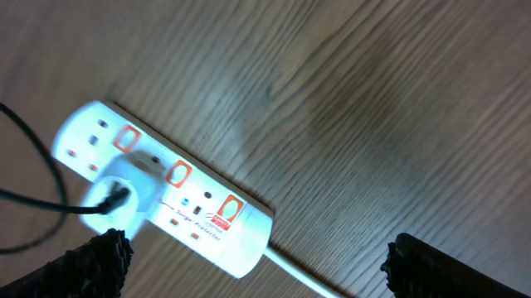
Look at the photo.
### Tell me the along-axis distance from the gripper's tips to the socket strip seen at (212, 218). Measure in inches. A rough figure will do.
5 inches

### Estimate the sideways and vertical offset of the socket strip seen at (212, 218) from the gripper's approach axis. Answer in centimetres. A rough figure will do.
Left by 4 centimetres, down by 8 centimetres

